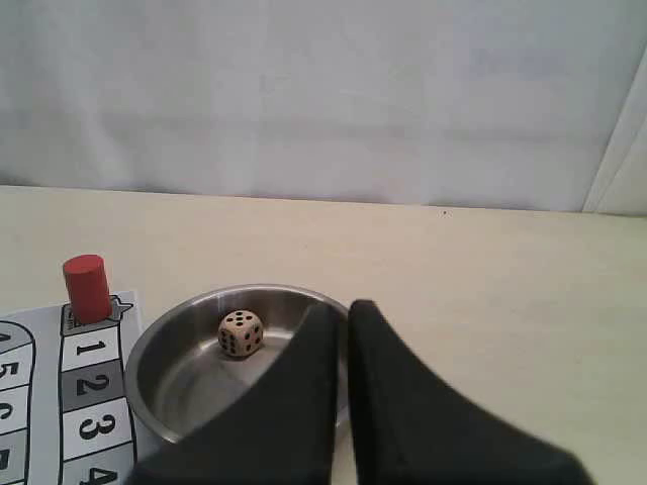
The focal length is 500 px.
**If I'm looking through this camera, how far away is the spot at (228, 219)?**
~26.4in

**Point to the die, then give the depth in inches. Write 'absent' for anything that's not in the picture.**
(241, 332), 16.4in

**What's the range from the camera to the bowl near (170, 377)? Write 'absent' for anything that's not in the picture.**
~15.5in

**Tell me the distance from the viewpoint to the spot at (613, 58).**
~24.7in

